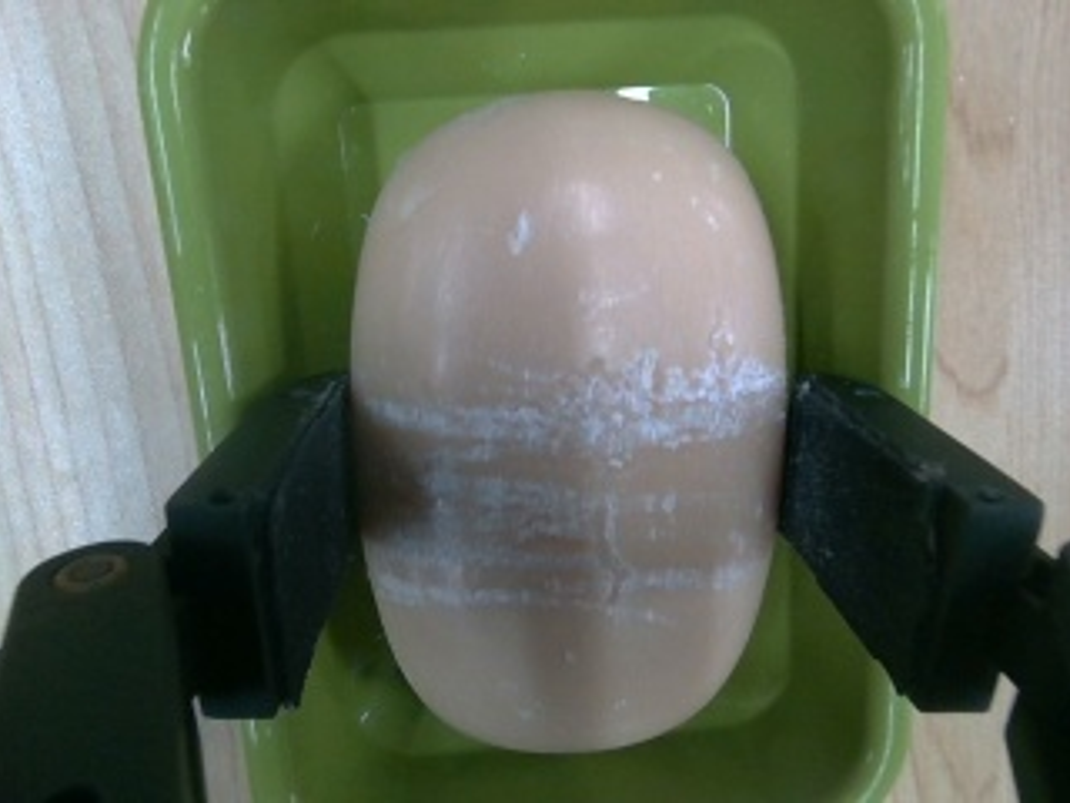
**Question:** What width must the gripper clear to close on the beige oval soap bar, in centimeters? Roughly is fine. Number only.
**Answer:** 5

